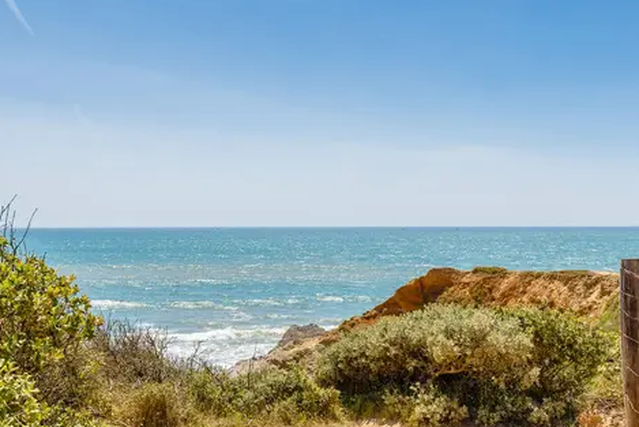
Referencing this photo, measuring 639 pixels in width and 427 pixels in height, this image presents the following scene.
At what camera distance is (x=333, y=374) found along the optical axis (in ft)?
44.6

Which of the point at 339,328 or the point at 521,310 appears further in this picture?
the point at 339,328

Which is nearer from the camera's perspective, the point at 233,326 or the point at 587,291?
the point at 587,291

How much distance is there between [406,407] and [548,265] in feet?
229

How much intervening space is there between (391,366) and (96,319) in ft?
29.0

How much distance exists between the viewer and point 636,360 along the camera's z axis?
646cm

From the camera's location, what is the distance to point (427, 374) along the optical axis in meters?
12.9

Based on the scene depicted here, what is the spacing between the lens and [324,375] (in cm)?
1369

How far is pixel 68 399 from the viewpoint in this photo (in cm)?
588

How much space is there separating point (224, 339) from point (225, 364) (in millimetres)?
5908

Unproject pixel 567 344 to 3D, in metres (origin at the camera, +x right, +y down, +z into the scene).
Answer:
(5.24, 2.78, 12.31)

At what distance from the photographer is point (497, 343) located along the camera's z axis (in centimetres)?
1166

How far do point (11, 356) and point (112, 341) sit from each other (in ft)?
37.2

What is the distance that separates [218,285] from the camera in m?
53.0

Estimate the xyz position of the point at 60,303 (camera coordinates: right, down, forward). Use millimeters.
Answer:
(-2454, 854, 5389)

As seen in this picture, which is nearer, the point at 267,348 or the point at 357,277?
the point at 267,348

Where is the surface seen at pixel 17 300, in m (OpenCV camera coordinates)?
(-2.61, 0.75, 4.89)

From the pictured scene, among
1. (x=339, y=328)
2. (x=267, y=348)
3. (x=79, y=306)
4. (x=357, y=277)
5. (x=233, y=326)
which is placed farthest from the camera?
(x=357, y=277)

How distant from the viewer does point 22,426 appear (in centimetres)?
392

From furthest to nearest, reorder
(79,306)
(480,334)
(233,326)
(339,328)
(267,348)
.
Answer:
(233,326) > (267,348) > (339,328) > (480,334) > (79,306)

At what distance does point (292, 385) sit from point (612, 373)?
259 inches

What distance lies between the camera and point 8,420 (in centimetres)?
368

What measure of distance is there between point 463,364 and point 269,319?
80.4 feet
